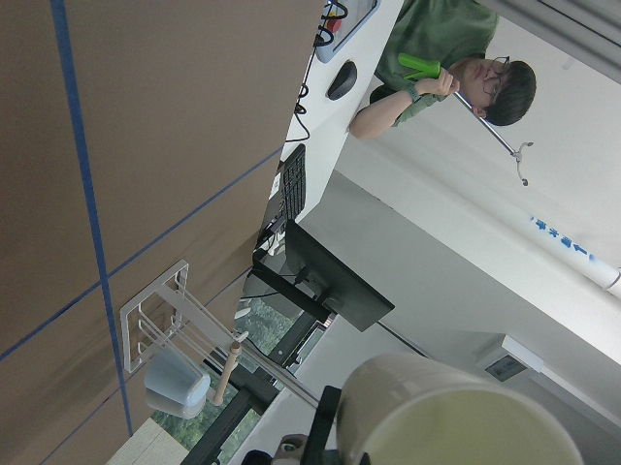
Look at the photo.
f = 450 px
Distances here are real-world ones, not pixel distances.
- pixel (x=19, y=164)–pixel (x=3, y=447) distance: 0.478 m
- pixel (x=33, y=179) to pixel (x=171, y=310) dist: 0.512 m
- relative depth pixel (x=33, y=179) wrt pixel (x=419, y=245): -2.091 m
